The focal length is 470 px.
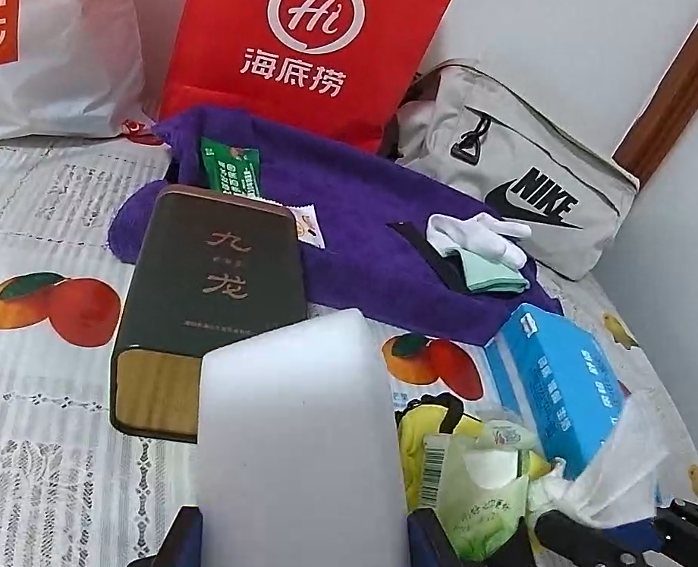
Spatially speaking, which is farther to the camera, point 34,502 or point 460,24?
point 460,24

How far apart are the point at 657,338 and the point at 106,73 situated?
0.823 metres

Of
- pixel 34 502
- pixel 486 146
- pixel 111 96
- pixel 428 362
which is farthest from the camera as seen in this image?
pixel 486 146

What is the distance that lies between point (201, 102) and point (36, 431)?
349mm

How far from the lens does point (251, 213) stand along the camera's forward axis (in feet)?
0.797

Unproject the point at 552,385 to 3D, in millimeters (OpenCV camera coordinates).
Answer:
(131, 58, 274)

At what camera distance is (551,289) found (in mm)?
525

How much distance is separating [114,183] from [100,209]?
1.56 inches

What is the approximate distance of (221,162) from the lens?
0.385m

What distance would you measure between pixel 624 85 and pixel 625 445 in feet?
2.380

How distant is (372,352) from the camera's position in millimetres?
120

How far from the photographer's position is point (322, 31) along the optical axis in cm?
39.0

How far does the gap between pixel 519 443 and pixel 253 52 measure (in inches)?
15.25

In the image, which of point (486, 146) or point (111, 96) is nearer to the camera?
point (111, 96)

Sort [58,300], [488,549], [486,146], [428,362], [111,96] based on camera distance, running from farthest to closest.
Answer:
[486,146] → [111,96] → [428,362] → [58,300] → [488,549]

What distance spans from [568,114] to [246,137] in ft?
1.734

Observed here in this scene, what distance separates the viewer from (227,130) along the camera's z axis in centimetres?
41.0

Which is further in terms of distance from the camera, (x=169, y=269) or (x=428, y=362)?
(x=428, y=362)

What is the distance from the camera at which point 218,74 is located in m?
0.404

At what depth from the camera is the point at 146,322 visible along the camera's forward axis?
16.2cm

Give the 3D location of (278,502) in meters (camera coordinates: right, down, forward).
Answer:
(-0.016, 0.049, 0.097)

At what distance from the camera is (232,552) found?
0.092 metres

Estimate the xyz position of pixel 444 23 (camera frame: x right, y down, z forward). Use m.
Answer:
(0.127, -0.345, 0.532)
